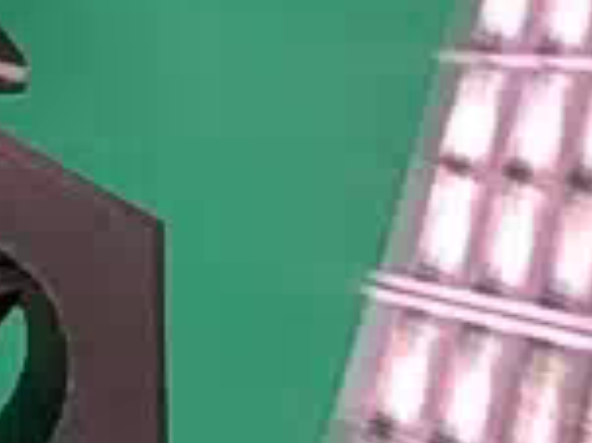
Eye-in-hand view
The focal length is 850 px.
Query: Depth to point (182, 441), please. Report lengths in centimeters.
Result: 43.2 cm
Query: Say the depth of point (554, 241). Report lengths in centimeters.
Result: 48.9 cm
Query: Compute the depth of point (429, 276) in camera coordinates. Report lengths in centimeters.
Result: 52.9 cm
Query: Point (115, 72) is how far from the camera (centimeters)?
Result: 36.0 cm
